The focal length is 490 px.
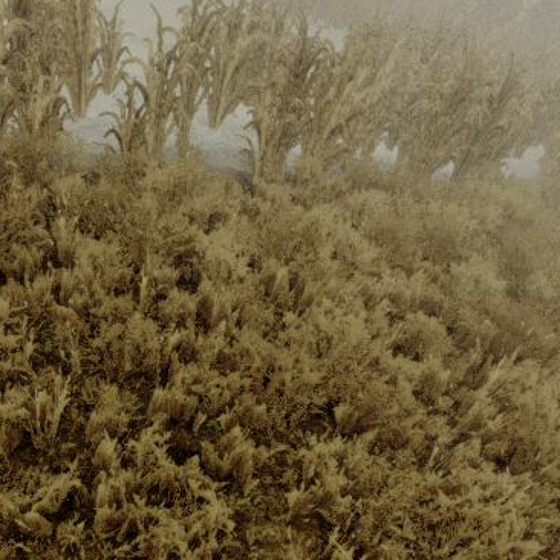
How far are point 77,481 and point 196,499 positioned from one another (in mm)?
832

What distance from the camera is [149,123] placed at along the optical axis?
5530mm

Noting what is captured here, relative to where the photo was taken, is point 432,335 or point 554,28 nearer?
point 432,335

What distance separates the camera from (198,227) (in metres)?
5.20

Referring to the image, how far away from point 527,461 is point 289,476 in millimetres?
1827

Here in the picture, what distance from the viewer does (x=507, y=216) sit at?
27.6 ft

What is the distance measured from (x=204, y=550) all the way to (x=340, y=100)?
5.94 metres

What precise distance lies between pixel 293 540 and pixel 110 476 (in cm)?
122

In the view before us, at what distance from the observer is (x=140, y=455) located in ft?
9.55

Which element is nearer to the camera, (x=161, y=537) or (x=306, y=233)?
(x=161, y=537)

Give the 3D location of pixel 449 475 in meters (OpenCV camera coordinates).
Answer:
(1.18, 1.39, 3.44)

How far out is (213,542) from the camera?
2.48m

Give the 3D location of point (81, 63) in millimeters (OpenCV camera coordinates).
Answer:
(-2790, -2963, 7001)

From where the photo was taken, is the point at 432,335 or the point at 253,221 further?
the point at 253,221

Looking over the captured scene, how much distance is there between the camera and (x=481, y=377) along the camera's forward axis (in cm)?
481

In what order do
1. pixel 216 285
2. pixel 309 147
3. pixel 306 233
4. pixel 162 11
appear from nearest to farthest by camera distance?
pixel 216 285
pixel 306 233
pixel 309 147
pixel 162 11

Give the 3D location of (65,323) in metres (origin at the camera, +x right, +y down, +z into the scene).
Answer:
(-1.70, 0.35, 3.69)

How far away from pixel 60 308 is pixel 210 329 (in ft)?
4.07

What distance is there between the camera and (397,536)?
115 inches

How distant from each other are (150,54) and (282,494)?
5.13 meters

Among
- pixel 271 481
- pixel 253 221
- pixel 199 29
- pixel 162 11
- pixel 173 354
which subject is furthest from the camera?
pixel 162 11

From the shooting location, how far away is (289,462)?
11.2ft

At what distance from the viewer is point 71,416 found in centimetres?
315
